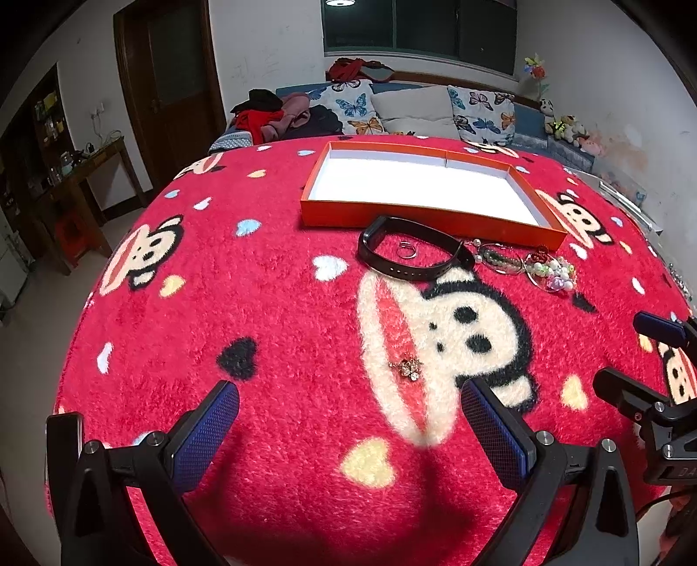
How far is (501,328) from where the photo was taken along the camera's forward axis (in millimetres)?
183

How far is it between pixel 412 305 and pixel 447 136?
5.979ft

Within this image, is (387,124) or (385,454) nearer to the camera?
(385,454)

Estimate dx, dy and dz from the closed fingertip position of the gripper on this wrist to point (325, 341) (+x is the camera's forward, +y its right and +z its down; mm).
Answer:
(52, -16, -8)

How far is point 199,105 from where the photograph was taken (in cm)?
145.6

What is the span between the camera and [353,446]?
0.451 feet

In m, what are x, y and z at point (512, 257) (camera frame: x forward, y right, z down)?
(0.242, 0.172, -0.048)

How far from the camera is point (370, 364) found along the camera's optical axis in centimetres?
17.0

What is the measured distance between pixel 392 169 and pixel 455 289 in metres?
0.23

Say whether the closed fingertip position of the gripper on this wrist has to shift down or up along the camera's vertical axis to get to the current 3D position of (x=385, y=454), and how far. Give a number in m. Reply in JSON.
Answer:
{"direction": "down", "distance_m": 0.051}

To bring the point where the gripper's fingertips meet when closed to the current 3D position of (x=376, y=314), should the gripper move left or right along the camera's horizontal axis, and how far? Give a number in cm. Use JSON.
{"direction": "right", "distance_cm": 2.0}

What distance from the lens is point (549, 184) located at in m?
0.37

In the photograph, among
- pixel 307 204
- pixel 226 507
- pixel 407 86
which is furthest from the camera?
pixel 407 86

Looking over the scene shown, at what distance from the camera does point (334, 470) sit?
128 mm

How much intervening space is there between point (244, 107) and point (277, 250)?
1484mm

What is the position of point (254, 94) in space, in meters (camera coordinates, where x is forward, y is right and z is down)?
(1.144, -0.560, -1.223)

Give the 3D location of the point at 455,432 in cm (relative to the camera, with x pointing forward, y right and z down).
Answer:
(13.8, 6.3, 7.8)

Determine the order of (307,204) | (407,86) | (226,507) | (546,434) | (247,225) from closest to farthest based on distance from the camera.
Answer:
(546,434), (226,507), (307,204), (247,225), (407,86)

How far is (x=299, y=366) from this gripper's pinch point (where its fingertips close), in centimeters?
5.2

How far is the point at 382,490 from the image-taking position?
120 mm

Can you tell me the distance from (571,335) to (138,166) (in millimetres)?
2831

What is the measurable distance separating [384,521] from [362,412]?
69 millimetres

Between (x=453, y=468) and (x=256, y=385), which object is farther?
(x=256, y=385)

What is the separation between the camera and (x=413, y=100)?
1392 millimetres

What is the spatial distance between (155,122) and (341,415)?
2.65 metres

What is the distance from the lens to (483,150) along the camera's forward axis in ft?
1.48

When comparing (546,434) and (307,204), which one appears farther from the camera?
(307,204)
